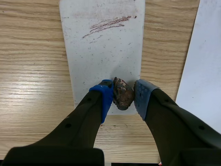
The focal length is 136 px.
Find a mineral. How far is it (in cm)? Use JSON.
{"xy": [122, 93], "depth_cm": 13.3}
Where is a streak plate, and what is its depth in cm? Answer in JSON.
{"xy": [103, 55], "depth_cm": 10.8}
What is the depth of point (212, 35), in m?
0.11
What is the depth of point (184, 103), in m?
0.14
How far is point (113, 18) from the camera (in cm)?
9.6
